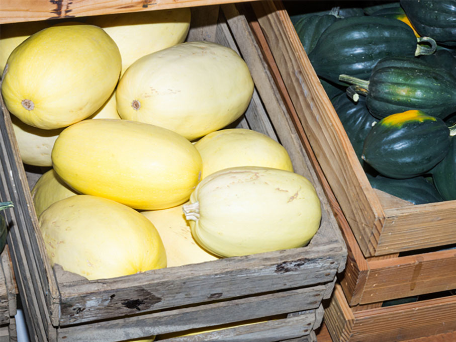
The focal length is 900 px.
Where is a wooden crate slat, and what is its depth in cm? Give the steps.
Position in the image: (195, 283)
Opposite edges: (62, 307), (339, 258)
Apparent size = √((339 − 62)² + (307 − 258)²) = 281 px
True size ≈ 36.1 cm
Depth = focal length × true size / apparent size = 900 × 36.1 / 281 = 115.6 cm
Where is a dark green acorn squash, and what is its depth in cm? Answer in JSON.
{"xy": [412, 89], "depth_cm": 134.8}
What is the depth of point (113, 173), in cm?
121.1
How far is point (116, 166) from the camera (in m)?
1.207
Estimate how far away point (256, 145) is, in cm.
131.0
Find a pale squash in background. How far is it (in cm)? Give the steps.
Position in the image: (128, 163)
Opposite edges: (53, 149), (200, 175)
Apparent size = √((200 − 53)² + (175 − 149)²) = 149 px
True size ≈ 20.2 cm
Depth = focal length × true size / apparent size = 900 × 20.2 / 149 = 122.0 cm
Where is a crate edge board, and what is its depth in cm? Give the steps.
Position in the image: (190, 317)
Opposite edges: (58, 340), (322, 294)
Apparent size = √((322 − 58)² + (340 − 294)²) = 268 px
True size ≈ 35.5 cm
Depth = focal length × true size / apparent size = 900 × 35.5 / 268 = 119.2 cm
